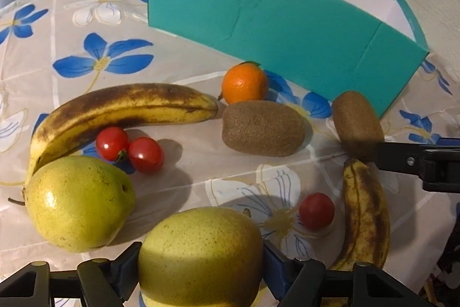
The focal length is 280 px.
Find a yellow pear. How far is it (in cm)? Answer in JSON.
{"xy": [202, 258], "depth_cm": 11.1}
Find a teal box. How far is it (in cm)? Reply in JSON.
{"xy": [266, 0], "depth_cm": 21.5}
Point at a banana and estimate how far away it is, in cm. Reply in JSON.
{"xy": [73, 124], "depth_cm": 19.3}
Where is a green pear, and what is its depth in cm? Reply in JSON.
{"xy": [79, 200], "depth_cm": 13.6}
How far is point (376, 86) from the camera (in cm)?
22.5
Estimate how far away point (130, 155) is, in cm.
19.6
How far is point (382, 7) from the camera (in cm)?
29.4
